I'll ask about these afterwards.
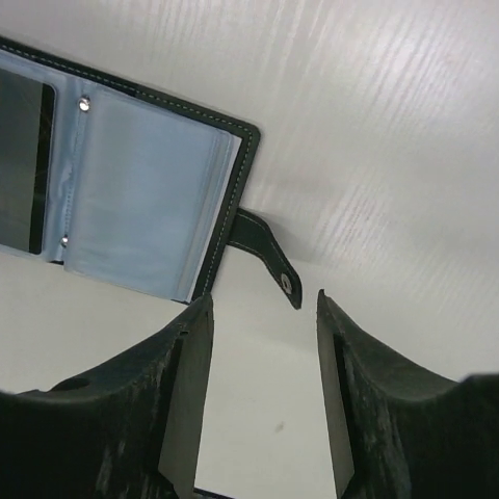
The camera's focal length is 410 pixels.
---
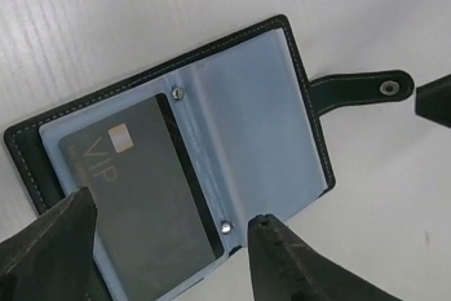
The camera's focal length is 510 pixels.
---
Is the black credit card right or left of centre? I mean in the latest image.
left
